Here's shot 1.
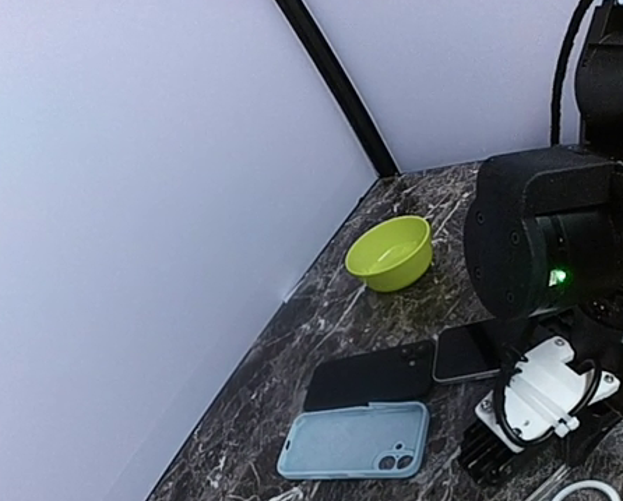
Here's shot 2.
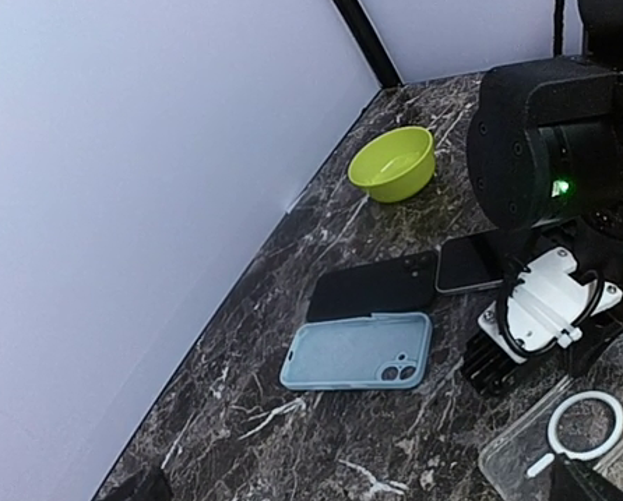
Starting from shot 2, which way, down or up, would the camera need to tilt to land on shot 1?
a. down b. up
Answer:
b
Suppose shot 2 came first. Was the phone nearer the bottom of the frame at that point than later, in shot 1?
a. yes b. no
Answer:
b
